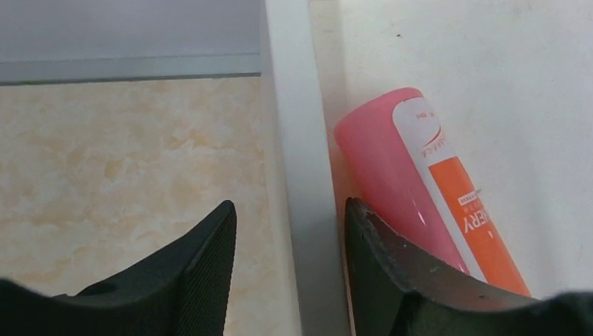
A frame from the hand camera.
Tell me the distance between the camera and point <146, 173>. Report lengths in centimeters. Tell me briefly.
=> Somewhere near 39.3 centimetres.
How far away from the viewer does point <293, 87> sit (centimeters)? Tell me briefly.
=> Roughly 12.9 centimetres.
Please estimate how far point <22, 305> lies from point <250, 311>. Report lengths in centimeters. Tell me briefly.
=> Around 35.4 centimetres, point to point.
Depth ordering question: point <319, 165> in front of point <513, 21> relative to the camera?
=> yes
Does the camera see point <250, 311> from a shorter distance than point <406, 178>?
=> no
